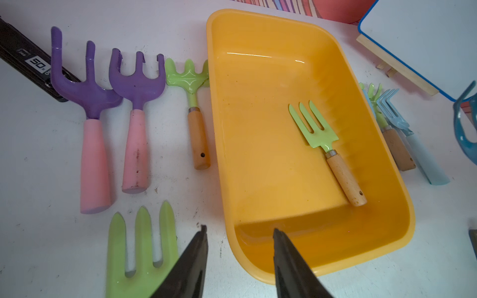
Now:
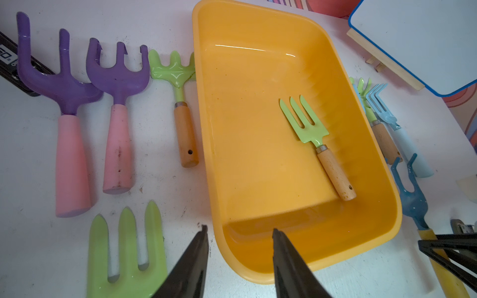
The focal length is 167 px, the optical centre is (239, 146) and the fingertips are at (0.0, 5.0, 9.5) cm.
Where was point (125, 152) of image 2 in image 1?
[143, 154]
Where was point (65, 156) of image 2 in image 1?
[89, 157]
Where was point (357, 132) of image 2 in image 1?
[367, 137]
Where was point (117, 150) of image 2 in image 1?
[135, 152]
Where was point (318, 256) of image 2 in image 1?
[327, 261]
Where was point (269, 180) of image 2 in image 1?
[279, 184]
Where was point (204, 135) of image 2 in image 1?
[217, 139]
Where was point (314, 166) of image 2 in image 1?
[323, 171]
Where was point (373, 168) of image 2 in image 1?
[383, 174]
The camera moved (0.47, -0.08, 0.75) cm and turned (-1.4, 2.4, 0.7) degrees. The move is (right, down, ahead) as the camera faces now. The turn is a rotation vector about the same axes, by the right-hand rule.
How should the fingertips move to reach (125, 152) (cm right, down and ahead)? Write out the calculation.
Same point in image 1: (143, 154)
Lens distortion: small
Without the rotation = (143, 154) rotated by (1.4, -2.4, -0.7) degrees = (134, 151)
Shift in x = 134 − 125 = 9 px, too small to triangulate
Depth by eye ≈ 19.4 cm
Right of the camera = (x − centre x) × depth ÷ focal length = (125 − 239) × 19.4 ÷ 167 = -13.2 cm
Down from the camera = (y − centre y) × depth ÷ focal length = (152 − 146) × 19.4 ÷ 167 = 0.7 cm
From the fingertips = (right, down, depth) − fingertips = (-13.2, 0.7, 19.4) − (0.0, 5.0, 9.5) = (-13.2, -4.3, 9.9) cm
Between the fingers? no
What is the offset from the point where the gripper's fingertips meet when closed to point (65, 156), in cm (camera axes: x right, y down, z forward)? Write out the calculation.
Same point in image 1: (89, 157)
Lens distortion: small
Without the rotation = (89, 157) rotated by (1.4, -2.4, -0.7) degrees = (76, 155)
Shift in x = 76 − 65 = 11 px
Pixels from centre = 76 − 239 = -163 px
Depth = (focal length × move right − pixels from centre × move ahead) ÷ shift = (167 × 0.47 − (-163) × 0.75) ÷ 11 = (78.49 − (-122.25)) ÷ 11 = 200.74 ÷ 11 = 18.2 cm
Right of the camera = (x − centre x) × depth ÷ focal length = (65 − 239) × 18.2 ÷ 167 = -19.0 cm
Down from the camera = (y − centre y) × depth ÷ focal length = (156 − 146) × 18.2 ÷ 167 = 1.1 cm
From the fingertips = (right, down, depth) − fingertips = (-19.0, 1.1, 18.2) − (0.0, 5.0, 9.5) = (-19.0, -3.9, 8.7) cm
Between the fingers? no
